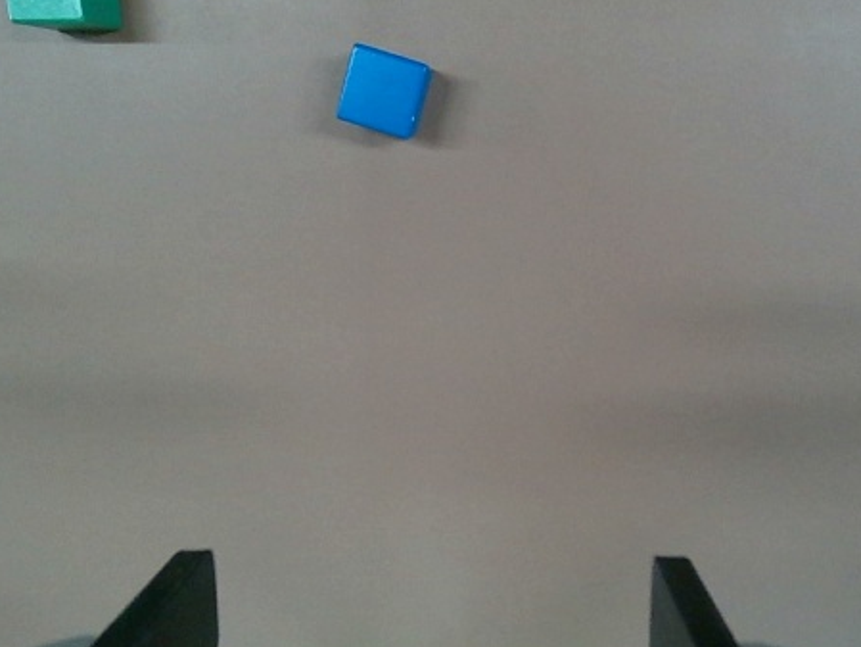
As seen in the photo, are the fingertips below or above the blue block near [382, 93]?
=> below
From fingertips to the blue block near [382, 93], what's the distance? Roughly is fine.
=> about 38 cm
